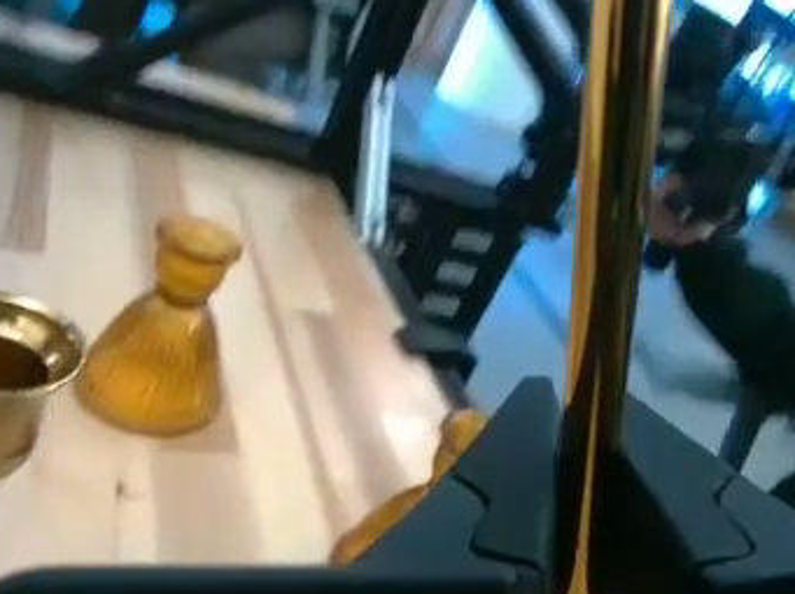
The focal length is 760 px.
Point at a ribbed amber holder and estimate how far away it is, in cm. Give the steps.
Position in the image: (152, 371)
Opposite edges: (133, 429), (222, 229)
Apparent size = sqrt((222 - 133)**2 + (429 - 229)**2) = 219 px
True size ~ 11.2 cm
Distance from the camera = focal length * true size / apparent size = 760 * 11.2 / 219 = 38.9 cm
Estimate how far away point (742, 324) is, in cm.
77.2
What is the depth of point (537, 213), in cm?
94.4
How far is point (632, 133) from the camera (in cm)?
7.2
